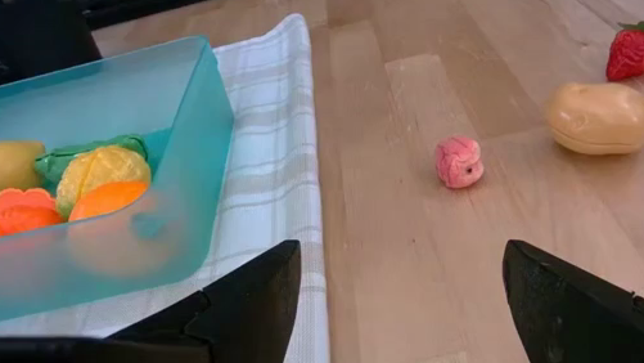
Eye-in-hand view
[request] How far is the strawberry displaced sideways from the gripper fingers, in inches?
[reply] 6.6 inches to the right, approximately.
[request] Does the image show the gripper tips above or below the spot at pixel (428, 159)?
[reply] The gripper tips appear below the spot at pixel (428, 159) in the image.
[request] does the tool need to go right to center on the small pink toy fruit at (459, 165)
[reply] yep
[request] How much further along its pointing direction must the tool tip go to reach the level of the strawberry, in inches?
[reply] Roughly 7.6 inches ahead of the tips.
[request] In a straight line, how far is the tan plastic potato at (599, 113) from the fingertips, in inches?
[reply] Looks like 6.8 inches.
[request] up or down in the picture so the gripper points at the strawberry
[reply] I'd say up.
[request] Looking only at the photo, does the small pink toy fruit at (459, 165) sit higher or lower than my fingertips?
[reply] In the photo, the small pink toy fruit at (459, 165) appears higher than the fingertips.
